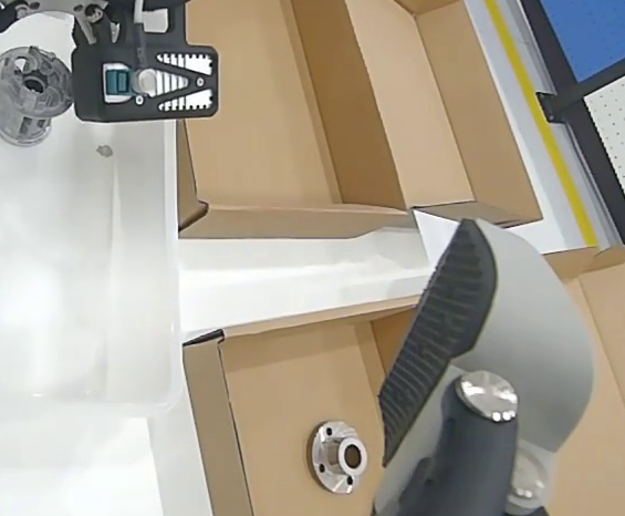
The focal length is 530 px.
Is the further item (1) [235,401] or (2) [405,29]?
(2) [405,29]

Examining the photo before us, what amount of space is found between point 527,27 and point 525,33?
4.0cm

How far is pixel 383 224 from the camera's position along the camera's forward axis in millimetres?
532

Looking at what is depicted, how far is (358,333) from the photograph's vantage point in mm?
513

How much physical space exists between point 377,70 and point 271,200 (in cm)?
23.3

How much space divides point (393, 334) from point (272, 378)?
0.128m

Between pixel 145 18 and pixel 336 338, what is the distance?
1.100 ft

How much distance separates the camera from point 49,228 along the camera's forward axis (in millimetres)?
360

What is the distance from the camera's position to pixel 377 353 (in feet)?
1.712

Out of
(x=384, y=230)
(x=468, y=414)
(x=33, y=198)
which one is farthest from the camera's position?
(x=384, y=230)

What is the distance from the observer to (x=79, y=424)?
13.56 inches

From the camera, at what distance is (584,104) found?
228.7cm

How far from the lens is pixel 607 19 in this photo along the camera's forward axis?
220.4 centimetres

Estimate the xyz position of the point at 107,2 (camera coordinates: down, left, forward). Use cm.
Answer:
(-11.1, 9.0, 21.3)

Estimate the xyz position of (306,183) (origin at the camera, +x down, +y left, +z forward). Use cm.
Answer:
(-6.9, 0.7, 52.9)

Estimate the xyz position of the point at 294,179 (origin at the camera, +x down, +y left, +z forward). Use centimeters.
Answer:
(-7.2, 1.9, 52.1)

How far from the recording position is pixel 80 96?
8.74 inches

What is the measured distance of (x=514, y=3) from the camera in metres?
2.391

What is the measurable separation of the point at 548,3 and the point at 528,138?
2.226 feet

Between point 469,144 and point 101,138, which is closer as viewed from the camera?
point 101,138

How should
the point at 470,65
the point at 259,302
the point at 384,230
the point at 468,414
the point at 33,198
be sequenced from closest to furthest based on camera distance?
the point at 468,414, the point at 33,198, the point at 259,302, the point at 384,230, the point at 470,65

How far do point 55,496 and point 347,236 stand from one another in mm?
341

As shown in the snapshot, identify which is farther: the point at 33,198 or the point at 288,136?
the point at 288,136
